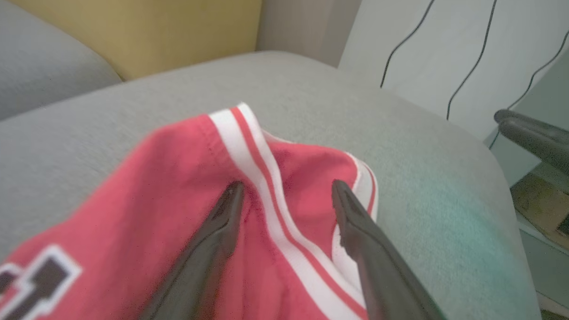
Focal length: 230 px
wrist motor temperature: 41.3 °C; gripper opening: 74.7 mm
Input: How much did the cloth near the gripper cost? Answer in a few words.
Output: The photo can't show that.
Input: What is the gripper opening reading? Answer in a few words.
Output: 74.7 mm
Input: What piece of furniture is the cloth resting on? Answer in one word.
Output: Sofa
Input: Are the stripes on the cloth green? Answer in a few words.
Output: No, they're white.
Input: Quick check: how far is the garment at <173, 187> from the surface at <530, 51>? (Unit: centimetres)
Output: 85.2 centimetres.
